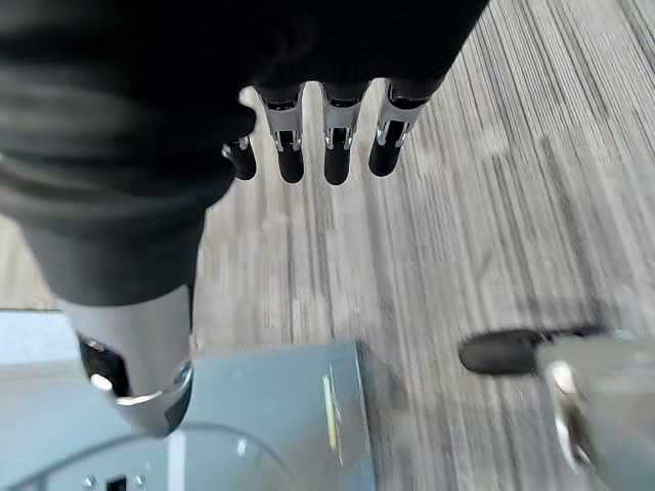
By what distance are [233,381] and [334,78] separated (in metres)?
0.264

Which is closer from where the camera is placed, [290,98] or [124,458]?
[290,98]

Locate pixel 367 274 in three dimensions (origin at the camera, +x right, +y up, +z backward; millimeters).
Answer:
(101, -26, -580)

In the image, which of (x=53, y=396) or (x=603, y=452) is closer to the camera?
(x=53, y=396)

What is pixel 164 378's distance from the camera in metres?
0.076

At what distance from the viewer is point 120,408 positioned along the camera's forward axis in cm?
8.4

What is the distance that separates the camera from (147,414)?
0.087 metres

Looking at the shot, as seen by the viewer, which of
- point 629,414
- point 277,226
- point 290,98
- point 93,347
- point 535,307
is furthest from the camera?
point 277,226

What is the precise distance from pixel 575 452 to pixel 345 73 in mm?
399

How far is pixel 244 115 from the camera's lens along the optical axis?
65mm

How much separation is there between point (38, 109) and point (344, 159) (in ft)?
0.491

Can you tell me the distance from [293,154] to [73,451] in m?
0.206

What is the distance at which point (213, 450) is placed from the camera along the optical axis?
9.95 inches

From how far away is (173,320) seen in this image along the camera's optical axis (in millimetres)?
67

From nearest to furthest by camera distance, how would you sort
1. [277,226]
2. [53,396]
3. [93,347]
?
1. [93,347]
2. [53,396]
3. [277,226]

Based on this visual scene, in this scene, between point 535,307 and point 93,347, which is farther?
point 535,307

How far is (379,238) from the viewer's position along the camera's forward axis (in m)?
0.582

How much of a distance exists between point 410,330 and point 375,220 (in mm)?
205

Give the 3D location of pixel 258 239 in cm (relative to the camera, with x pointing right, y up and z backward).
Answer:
(-12.2, 4.6, -72.8)

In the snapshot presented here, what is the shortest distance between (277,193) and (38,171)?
0.694 metres

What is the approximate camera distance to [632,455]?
24.9 centimetres

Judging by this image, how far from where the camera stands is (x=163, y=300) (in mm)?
61

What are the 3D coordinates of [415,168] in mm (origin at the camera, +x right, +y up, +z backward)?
(183, 164, -575)
